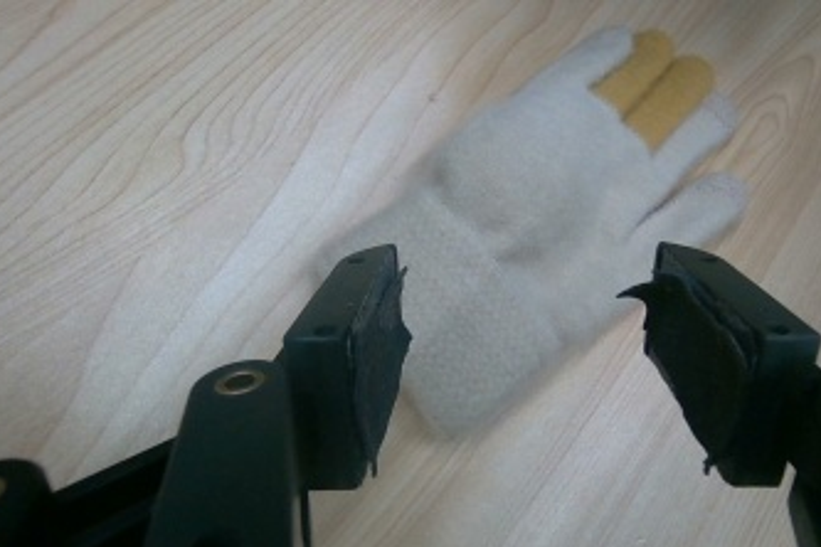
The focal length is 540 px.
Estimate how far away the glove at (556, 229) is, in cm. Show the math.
True size ≈ 9.1 cm
Edge pixels: (469, 121), (623, 313)
Size in the image = √((623 - 469)² + (313 - 121)²) = 246 px
Depth = focal length · true size / size in the image = 540 · 9.1 / 246 = 20.0 cm
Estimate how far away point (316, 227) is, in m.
0.19
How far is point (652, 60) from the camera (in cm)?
23.5
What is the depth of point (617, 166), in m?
0.21
